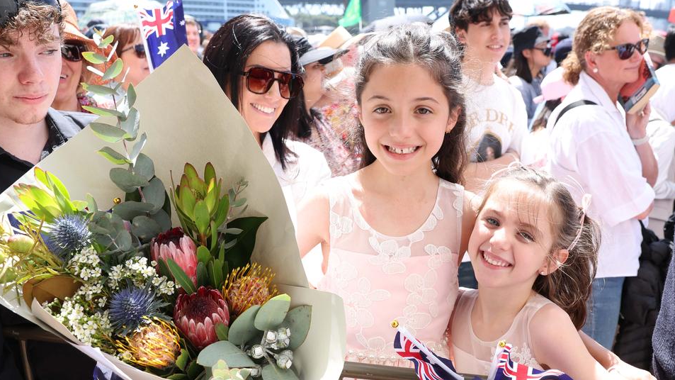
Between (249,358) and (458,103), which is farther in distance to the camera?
(458,103)

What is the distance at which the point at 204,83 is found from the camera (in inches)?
48.4

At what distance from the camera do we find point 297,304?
1.19m

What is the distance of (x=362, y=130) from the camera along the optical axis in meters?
2.09

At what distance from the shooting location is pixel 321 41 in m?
5.73

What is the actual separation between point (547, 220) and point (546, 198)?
63 mm

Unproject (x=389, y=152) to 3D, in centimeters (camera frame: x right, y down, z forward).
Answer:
(15, -11, 177)

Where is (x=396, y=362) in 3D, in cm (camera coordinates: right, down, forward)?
(18, 51, 180)

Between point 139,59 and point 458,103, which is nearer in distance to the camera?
point 458,103

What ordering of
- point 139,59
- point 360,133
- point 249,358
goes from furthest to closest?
1. point 139,59
2. point 360,133
3. point 249,358

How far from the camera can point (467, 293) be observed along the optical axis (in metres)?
1.89

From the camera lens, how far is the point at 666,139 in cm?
373

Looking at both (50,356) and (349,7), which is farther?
(349,7)

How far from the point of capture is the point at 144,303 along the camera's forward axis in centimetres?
109

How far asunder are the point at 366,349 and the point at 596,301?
5.17 feet

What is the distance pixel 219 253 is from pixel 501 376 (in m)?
0.61

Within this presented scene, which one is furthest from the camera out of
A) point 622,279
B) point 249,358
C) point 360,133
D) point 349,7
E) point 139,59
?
point 349,7

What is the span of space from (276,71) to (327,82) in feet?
1.54

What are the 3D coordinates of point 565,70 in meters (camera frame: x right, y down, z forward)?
(1.26, -0.66, 3.37)

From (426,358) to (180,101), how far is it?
72 centimetres

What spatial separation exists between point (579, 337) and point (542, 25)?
22.2ft

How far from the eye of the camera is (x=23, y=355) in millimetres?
1587

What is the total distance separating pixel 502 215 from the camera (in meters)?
1.67
